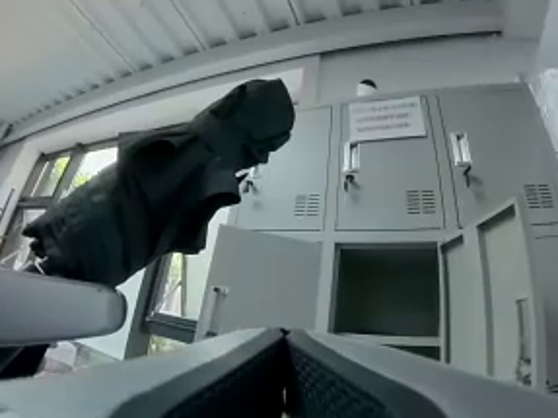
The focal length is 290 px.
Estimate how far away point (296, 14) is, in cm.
168.0
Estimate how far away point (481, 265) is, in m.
0.456
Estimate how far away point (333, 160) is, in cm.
81.3
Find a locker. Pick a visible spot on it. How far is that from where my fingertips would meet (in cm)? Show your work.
Where the fingertips would meet: at (275, 326), depth ≈ 10.7 cm
Locker: at (387, 179), depth ≈ 73.0 cm
Ahead = object depth − fingertip depth = 73.0 − 10.7 = 62.3 cm
Right of the fingertips ≈ 24.8 cm
Down from the fingertips ≈ -7.4 cm
Straight-line distance = √(ahead² + right² + down²) = √(62.3² + 24.8² + (-7.4)²) = 67.5 cm
